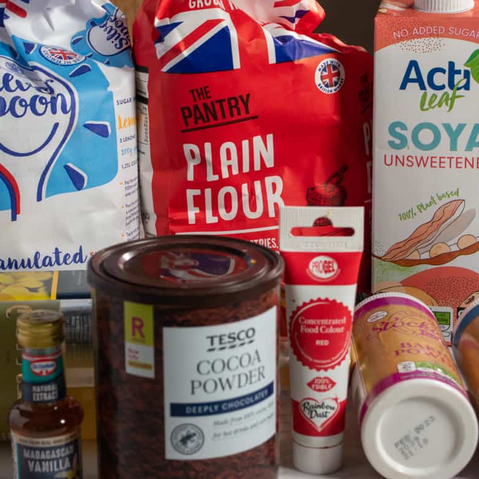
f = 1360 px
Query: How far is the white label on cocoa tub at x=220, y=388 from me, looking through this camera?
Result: About 590 mm.
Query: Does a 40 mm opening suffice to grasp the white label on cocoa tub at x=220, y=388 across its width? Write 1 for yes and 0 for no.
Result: 0
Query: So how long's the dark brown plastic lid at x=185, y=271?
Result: About 87 mm.
